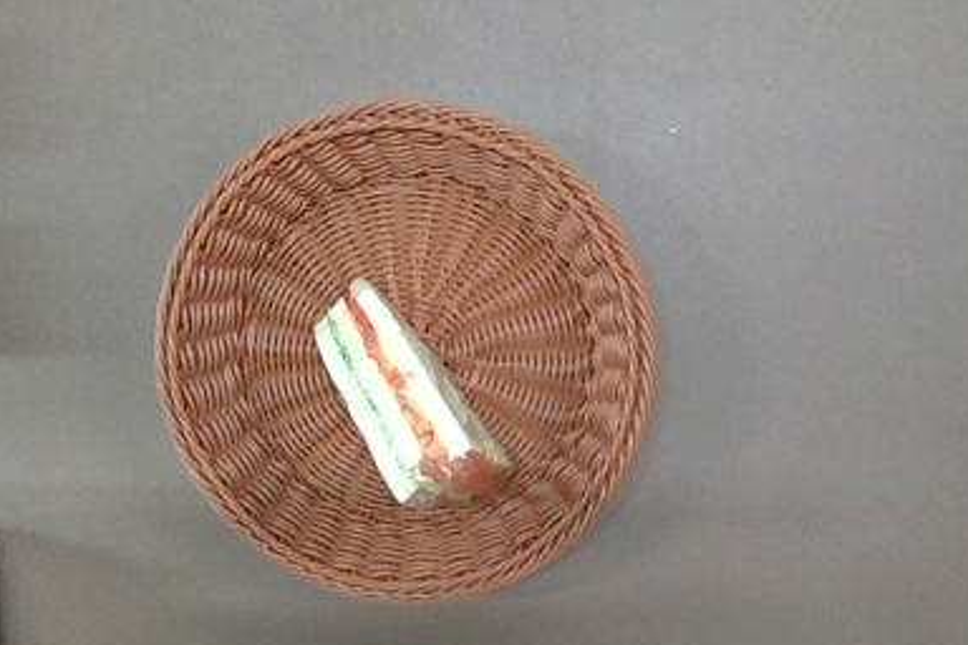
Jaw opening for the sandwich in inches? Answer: roughly 2.3 in
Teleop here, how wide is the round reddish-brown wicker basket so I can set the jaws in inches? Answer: roughly 11.6 in
